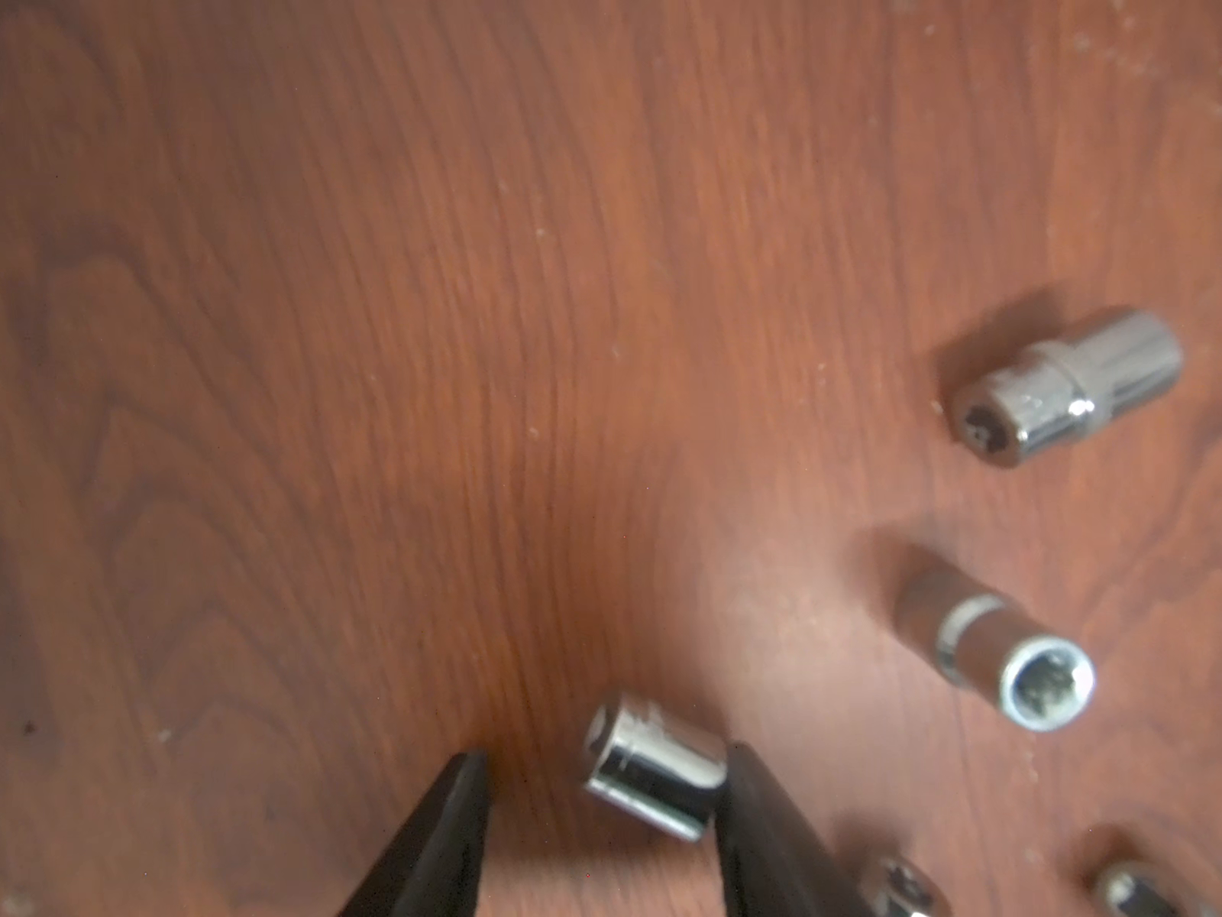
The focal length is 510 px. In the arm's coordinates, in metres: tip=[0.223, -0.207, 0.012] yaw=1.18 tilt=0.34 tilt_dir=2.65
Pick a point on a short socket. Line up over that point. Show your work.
Short socket: pixel (657, 765)
Spot straight below the gripper: (607, 759)
Gap right in the image ≈ 0.008 m
Gap up in the image ≈ 0.003 m
Image right, in the arm's axes = (cos(yaw), sin(yaw)) = (cos(1.18), sin(1.18)) = (0.381, 0.925)
Image up, in the arm's axes = (-sin(yaw), cos(yaw)) = (-0.925, 0.381)
Move = gap right × image right + gap up × image up = 0.008 × (0.381, 0.925) + 0.003 × (-0.925, 0.381) = (0.000, 0.009) m
Goal = tip + move = (0.223, -0.207) + (0.000, 0.009) = (0.223, -0.198) m
Length of the move = √(0.000² + 0.009²) = 0.009 m
Lined up already (within 0.02 m)? 0.009 < 0.02, so yes
